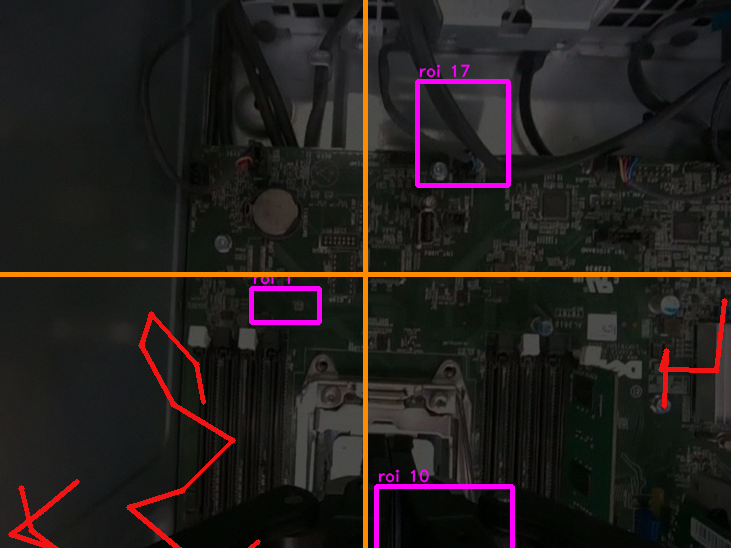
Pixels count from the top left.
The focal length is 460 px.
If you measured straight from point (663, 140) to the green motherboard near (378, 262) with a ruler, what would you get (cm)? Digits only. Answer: 14.6
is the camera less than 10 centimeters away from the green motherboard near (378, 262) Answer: nope
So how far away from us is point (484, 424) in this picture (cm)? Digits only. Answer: 19.5
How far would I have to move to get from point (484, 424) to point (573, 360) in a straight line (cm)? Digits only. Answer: 4.6
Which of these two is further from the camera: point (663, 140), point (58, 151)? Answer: point (663, 140)
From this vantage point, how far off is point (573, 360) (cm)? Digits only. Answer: 18.7
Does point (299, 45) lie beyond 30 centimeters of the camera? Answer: nope
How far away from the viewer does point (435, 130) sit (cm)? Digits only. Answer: 21.3
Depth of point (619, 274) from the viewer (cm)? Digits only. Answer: 19.8
